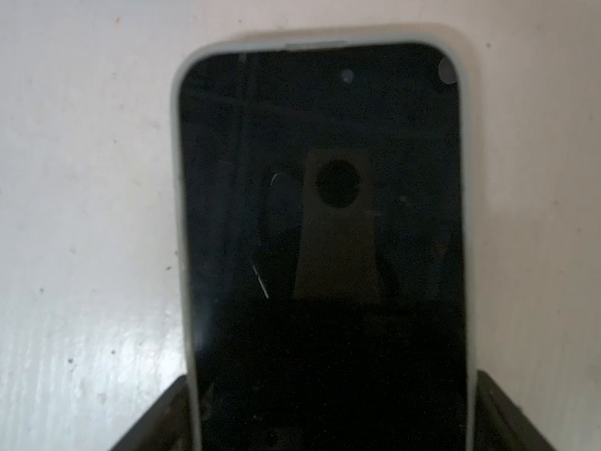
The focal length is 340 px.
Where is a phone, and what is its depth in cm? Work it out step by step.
Position in the image: (319, 378)
Edges: (182, 283), (464, 272)
Size in the image = sqrt((464 - 182)**2 + (283 - 272)**2) = 282 px
True size ~ 7.2 cm
Distance = focal length * true size / size in the image = 340 * 7.2 / 282 = 8.7 cm
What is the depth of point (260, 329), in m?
0.088
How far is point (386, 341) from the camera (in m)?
0.088
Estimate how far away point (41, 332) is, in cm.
9.8
